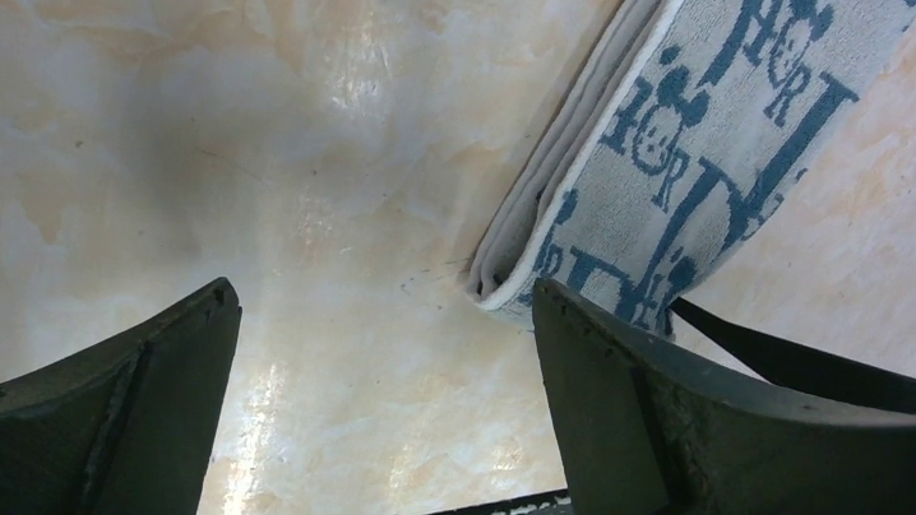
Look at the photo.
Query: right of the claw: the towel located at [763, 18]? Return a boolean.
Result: true
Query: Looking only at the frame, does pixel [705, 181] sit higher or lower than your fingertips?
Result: In the frame, pixel [705, 181] appears higher than the fingertips.
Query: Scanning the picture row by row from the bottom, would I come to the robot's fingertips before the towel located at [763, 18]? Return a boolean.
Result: True.
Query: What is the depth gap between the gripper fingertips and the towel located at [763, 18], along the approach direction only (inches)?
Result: About 3.9 inches along the axis.
